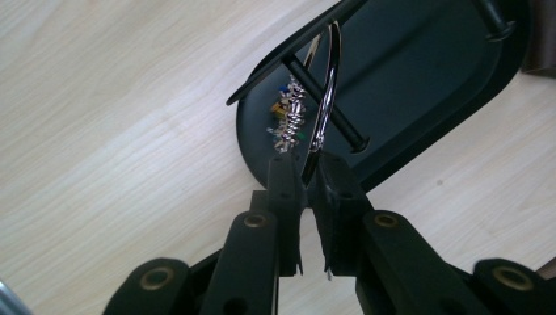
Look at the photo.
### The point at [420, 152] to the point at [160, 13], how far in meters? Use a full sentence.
Taking depth into account, the point at [420, 152] and the point at [160, 13] are 0.283 metres apart.

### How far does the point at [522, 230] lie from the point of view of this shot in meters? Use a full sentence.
The point at [522, 230] lies at roughly 0.309 metres from the camera.

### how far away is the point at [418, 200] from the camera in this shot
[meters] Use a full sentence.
From the viewpoint of this photo, the point at [418, 200] is 0.296 metres away.

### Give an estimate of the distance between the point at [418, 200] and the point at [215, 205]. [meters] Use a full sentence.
The 3D distance between the point at [418, 200] and the point at [215, 205] comes to 0.209 metres.

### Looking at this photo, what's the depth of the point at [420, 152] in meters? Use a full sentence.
From the viewpoint of this photo, the point at [420, 152] is 0.285 metres away.

